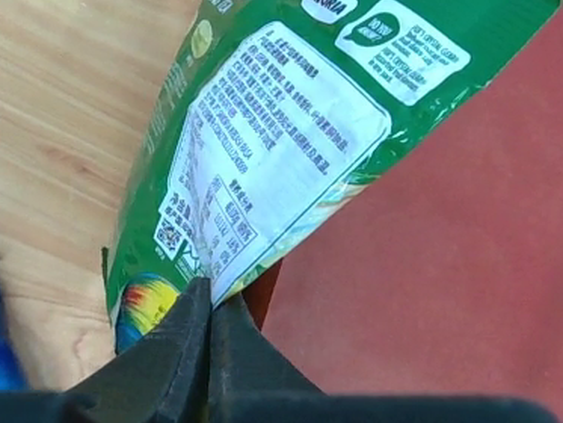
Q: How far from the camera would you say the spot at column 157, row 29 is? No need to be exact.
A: Looking through the camera, the spot at column 157, row 29 is about 11 in away.
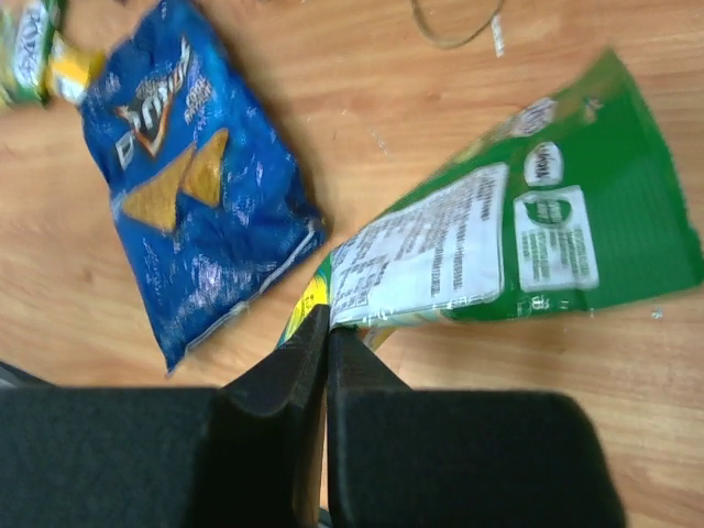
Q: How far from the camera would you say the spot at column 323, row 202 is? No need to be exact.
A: Looking through the camera, the spot at column 323, row 202 is about 11 in away.
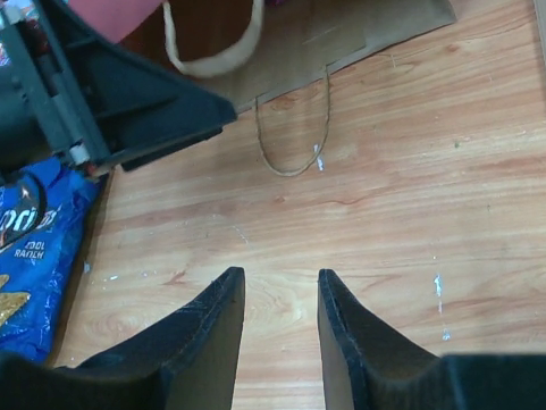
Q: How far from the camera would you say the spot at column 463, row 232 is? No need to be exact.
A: Looking through the camera, the spot at column 463, row 232 is about 11 in away.
